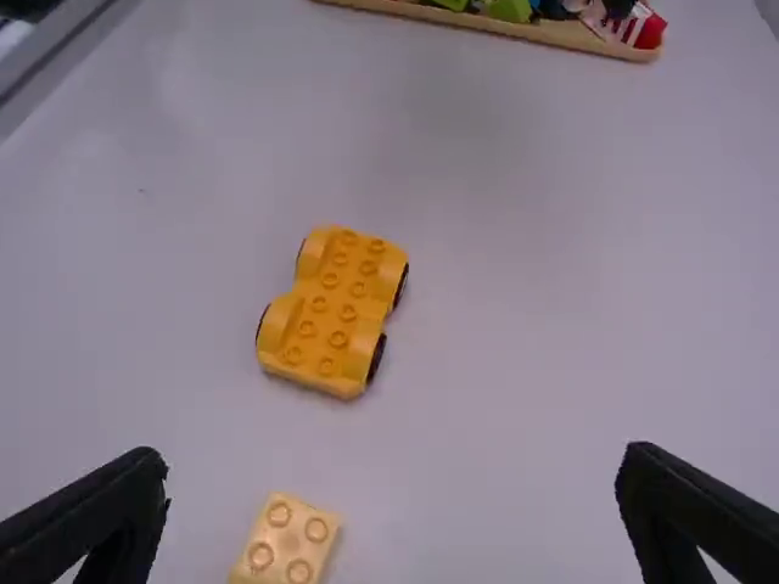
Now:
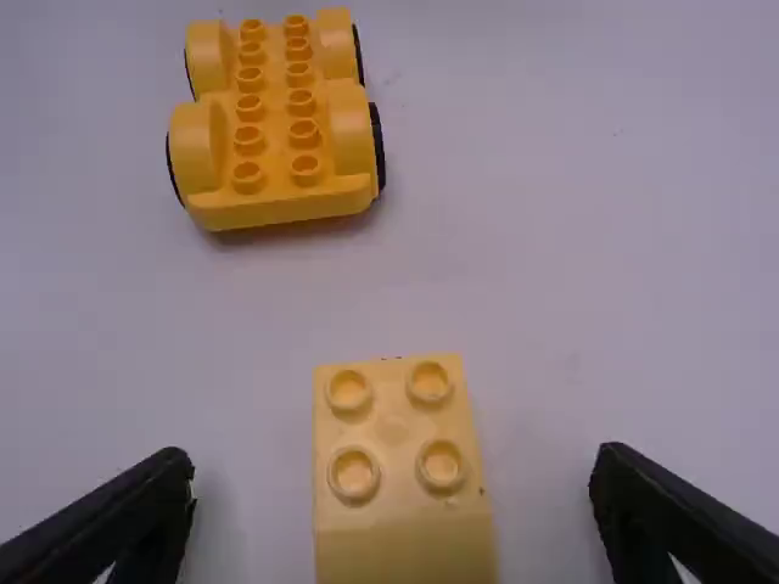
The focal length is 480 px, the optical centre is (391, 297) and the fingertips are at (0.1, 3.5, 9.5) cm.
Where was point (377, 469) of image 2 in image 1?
[271, 558]
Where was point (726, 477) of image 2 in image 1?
out of view
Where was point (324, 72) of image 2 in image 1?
[372, 295]
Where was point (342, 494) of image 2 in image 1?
[250, 564]
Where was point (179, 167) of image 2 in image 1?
[262, 333]
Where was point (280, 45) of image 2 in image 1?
[358, 261]
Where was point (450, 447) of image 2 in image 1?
[308, 566]
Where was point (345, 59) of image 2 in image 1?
[388, 290]
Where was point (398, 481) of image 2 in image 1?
[277, 570]
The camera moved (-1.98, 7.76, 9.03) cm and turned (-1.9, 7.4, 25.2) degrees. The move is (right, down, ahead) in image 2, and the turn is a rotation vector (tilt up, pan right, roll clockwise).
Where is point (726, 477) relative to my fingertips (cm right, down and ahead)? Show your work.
Match in image 1: out of view, so can't triangulate
Depth by eye ≈ 10.9 cm
Right of the camera = (x − centre x) × depth / focal length = (726 − 391) × 10.9 / 480 = 7.6 cm
Down from the camera = (y − centre y) × depth / focal length = (477 − 297) × 10.9 / 480 = 4.1 cm
Offset = (right, down, depth) − fingertips = (7.6, 4.1, 10.9) − (0.1, 3.5, 9.5) = (7.5, 0.6, 1.4) cm
Between the fingers? no
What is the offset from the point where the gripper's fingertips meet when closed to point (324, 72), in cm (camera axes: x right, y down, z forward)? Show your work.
Match in image 1: (372, 295)
Lens distortion: small
With the camera's turn undone = (372, 295) rotated by (1.9, -7.4, -25.2) degrees = (309, 301)
Parallax in y = 301 − 72 = 229 px
Pixels from centre = 301 − 297 = 4 px
Depth = (focal length × move down − pixels from centre × move ahead) / parallax = (480 × 7.76 − 4 × 9.03) / 229 = (3724.8 − 36.12) / 229 = 3688.68 / 229 = 16.1 cm
Right of the camera = (x − centre x) × depth / focal length = (324 − 391) × 16.1 / 480 = -2.2 cm
Down from the camera = (y − centre y) × depth / focal length = (72 − 297) × 16.1 / 480 = -7.5 cm
Offset = (right, down, depth) − fingertips = (-2.2, -7.5, 16.1) − (0.1, 3.5, 9.5) = (-2.3, -11.0, 6.6) cm
Between the fingers? no
